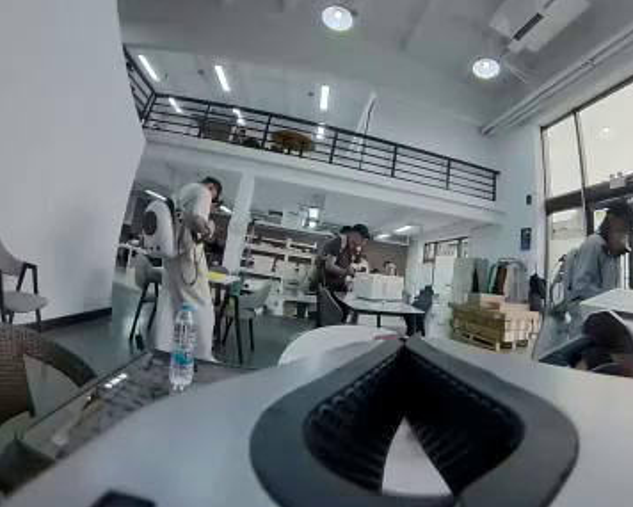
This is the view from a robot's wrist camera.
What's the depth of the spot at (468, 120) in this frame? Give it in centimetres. Roughly 446 cm from the viewpoint.
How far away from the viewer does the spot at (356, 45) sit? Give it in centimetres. About 424 cm.
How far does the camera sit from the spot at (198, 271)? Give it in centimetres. The depth is 211 cm.
